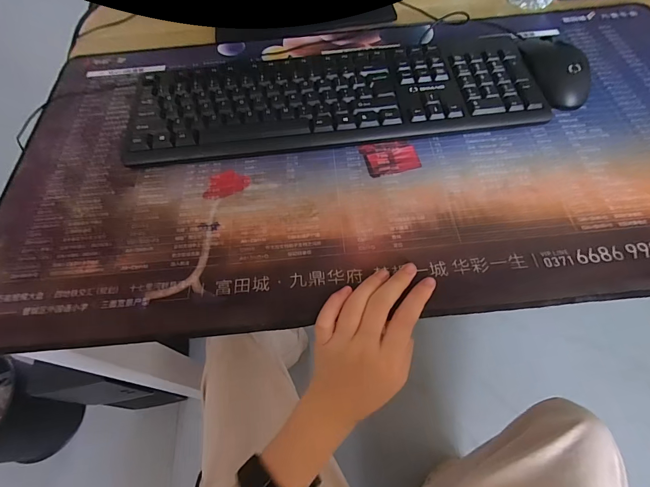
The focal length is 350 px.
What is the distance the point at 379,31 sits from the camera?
47.0 centimetres

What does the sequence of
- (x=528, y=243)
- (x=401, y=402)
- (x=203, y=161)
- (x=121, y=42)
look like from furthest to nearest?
(x=401, y=402)
(x=121, y=42)
(x=203, y=161)
(x=528, y=243)

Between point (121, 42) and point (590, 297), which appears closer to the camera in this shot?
point (590, 297)

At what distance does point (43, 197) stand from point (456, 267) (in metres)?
0.406

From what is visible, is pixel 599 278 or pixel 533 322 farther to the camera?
pixel 533 322

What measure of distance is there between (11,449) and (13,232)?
2.463 feet

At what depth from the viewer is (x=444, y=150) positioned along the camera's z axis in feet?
1.188

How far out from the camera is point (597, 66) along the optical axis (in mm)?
413

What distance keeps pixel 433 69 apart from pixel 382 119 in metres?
0.097

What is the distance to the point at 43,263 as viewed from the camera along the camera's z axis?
1.041 ft

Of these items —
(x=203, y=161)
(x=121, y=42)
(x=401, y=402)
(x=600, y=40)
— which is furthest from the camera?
(x=401, y=402)

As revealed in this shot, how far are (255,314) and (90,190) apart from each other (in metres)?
0.226

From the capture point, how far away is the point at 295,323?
0.281 metres

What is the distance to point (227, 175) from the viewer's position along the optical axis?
361 mm

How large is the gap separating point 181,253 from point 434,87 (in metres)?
0.313

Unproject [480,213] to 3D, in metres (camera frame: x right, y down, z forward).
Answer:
(0.143, -0.028, 0.323)

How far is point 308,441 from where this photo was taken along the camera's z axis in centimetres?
28.5

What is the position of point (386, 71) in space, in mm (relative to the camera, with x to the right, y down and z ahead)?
(69, -194, 396)

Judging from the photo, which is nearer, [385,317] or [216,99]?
[385,317]

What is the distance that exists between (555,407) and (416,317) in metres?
0.452

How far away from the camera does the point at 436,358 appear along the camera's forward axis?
89.6cm

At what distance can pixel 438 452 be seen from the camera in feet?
2.758

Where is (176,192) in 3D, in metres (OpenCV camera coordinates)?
(-0.149, -0.051, 0.352)
